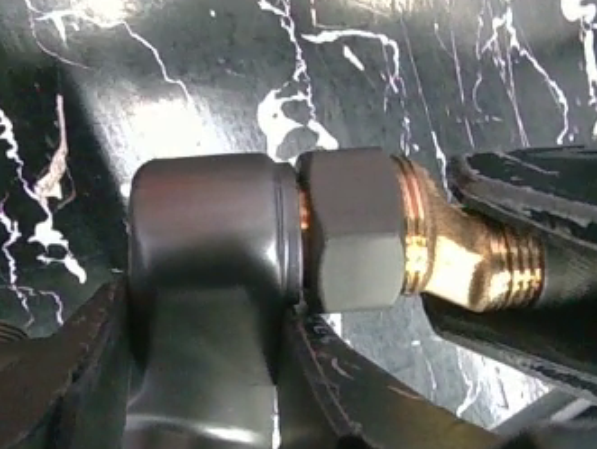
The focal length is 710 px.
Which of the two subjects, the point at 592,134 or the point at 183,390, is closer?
the point at 183,390

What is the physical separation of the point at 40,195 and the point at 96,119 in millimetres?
30

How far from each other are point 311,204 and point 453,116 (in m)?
0.176

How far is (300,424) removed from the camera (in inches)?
4.34

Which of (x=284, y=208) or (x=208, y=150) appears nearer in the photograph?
(x=284, y=208)

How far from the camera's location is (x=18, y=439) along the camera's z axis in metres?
0.065

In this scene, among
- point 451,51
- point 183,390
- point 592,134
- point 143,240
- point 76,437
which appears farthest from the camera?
point 592,134

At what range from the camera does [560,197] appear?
121mm

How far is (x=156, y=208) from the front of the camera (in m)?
0.112

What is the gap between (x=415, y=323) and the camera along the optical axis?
0.307 metres

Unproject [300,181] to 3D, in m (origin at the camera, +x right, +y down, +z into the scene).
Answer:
(0.000, -0.007, 0.118)

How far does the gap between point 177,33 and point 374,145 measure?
0.087 m

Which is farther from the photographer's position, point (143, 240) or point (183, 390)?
point (183, 390)

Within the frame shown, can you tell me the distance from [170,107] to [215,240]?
0.126m

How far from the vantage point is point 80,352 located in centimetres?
10.0

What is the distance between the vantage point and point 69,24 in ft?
0.671

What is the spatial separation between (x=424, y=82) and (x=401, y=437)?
209mm

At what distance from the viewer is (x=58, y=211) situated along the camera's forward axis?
22.3 centimetres

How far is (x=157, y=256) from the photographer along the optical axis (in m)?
0.112

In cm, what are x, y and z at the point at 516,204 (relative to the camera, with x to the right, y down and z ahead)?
(3.7, -0.3, 12.4)

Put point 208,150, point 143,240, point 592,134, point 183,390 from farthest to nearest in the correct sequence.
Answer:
1. point 592,134
2. point 208,150
3. point 183,390
4. point 143,240

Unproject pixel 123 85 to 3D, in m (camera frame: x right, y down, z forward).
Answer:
(-0.056, -0.044, 0.218)

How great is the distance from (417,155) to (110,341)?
0.613 ft
